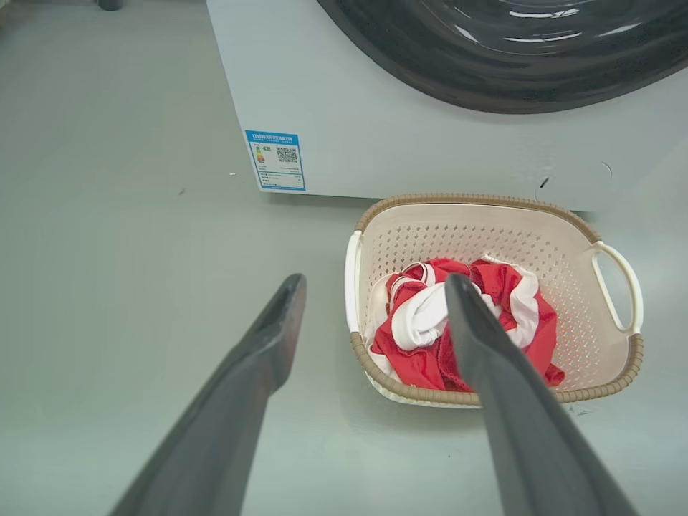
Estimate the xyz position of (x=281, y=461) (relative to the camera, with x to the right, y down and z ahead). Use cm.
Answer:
(-6.9, 22.6, 38.1)

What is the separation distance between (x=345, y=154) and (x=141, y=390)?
38.8 cm

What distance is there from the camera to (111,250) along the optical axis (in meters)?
0.530

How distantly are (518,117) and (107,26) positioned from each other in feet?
3.314

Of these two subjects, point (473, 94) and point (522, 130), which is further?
point (522, 130)

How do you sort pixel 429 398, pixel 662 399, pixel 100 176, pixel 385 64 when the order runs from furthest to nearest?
pixel 100 176 → pixel 662 399 → pixel 385 64 → pixel 429 398

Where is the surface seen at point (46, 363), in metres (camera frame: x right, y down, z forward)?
(-0.358, 0.128, 0.432)

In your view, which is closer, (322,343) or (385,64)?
(385,64)

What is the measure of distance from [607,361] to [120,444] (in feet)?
1.753

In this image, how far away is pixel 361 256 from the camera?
1.279 feet

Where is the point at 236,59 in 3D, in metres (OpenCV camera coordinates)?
(-0.116, -0.214, 0.394)

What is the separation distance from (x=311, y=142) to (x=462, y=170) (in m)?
0.215

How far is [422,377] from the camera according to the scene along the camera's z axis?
37.7 centimetres

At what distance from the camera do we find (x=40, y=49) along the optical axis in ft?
2.725

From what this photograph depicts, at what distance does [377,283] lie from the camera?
1.535 feet

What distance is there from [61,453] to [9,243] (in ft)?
1.086

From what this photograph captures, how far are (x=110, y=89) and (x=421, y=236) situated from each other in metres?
0.722

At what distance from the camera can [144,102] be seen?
2.393ft

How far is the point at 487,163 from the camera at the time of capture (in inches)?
19.02

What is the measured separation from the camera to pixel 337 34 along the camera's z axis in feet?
1.179

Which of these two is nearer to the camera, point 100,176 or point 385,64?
point 385,64

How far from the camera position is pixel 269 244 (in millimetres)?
548

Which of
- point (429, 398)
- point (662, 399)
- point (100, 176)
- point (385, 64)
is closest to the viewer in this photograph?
point (429, 398)
